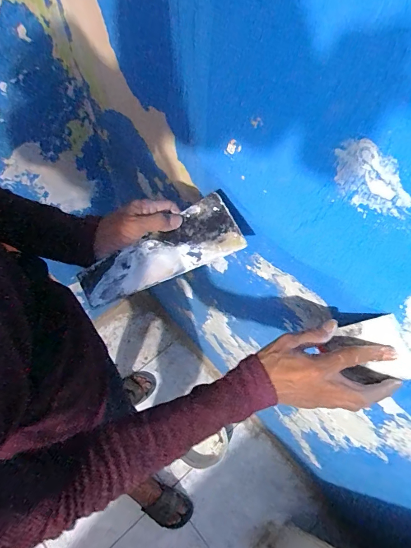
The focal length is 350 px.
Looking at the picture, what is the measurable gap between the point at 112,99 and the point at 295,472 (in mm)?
1270

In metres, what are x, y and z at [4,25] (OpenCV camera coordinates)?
(-0.310, -0.384, 0.543)

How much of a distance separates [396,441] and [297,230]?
0.373 metres

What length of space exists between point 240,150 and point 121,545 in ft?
4.301

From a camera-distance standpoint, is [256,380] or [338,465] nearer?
[256,380]

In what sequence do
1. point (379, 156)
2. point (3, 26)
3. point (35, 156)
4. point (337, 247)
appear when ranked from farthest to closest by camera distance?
point (35, 156)
point (3, 26)
point (337, 247)
point (379, 156)

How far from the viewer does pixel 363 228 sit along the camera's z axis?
33.4 centimetres

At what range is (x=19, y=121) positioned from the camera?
66.3 cm

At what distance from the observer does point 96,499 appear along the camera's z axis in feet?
1.112

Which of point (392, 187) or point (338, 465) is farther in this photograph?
point (338, 465)

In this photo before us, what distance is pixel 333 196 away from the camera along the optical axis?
13.37 inches

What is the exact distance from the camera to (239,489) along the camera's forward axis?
4.066 ft

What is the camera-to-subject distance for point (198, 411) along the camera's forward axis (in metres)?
0.382

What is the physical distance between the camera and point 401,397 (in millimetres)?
443

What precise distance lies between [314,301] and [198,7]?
360 mm

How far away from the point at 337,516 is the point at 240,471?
331mm

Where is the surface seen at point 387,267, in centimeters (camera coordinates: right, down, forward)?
(17.4, -0.7, 33.7)

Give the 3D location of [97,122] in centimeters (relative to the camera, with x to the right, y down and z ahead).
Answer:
(-22.8, -32.2, 74.7)

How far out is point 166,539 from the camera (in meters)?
1.172

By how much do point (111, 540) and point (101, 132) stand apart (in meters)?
1.253

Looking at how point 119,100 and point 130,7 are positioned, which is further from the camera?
point 119,100

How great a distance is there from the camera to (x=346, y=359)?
14.90 inches

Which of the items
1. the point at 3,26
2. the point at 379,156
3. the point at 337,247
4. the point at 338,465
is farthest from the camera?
the point at 338,465
